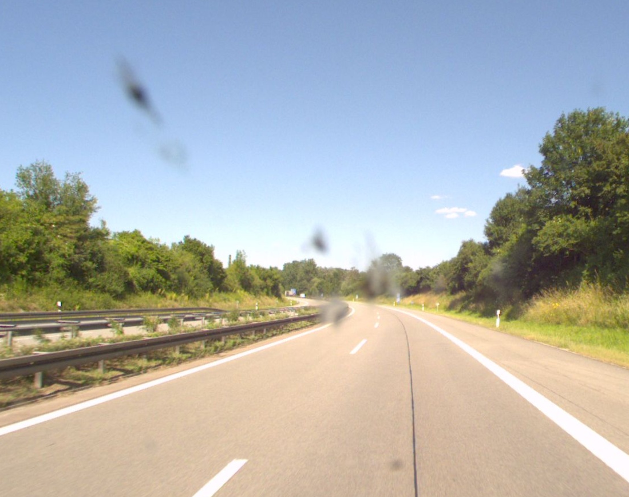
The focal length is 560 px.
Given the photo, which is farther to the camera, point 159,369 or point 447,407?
point 159,369

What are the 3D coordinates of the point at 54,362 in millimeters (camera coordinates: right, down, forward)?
(-4333, 1977, 10234)

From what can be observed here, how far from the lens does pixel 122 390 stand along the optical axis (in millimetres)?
10816

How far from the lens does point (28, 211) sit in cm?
4296

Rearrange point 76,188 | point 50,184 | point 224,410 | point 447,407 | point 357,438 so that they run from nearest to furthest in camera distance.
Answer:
1. point 357,438
2. point 447,407
3. point 224,410
4. point 50,184
5. point 76,188

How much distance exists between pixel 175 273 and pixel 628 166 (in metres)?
51.4

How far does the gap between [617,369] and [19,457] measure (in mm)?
10344

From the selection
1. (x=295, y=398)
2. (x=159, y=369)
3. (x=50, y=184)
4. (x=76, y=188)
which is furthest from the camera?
(x=76, y=188)

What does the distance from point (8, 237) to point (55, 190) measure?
29.2 feet

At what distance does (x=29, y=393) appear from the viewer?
9.95 meters

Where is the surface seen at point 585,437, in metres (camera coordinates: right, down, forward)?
(3.07, 2.10, 5.71)

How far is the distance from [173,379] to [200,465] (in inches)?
284

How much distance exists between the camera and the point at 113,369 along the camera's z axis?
12.9 m

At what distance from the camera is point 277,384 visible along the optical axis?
10.7 m

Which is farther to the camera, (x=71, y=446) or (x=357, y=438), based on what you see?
(x=71, y=446)

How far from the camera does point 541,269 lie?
43035mm

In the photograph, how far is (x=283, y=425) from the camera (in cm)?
703

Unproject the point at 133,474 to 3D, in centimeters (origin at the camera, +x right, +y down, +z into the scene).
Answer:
(-161, 207, 528)

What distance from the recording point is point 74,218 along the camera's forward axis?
4459 centimetres

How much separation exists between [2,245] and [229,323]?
22.3 metres

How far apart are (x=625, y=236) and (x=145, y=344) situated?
23.7 m

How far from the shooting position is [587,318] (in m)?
25.5

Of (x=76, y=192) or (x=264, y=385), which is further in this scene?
(x=76, y=192)
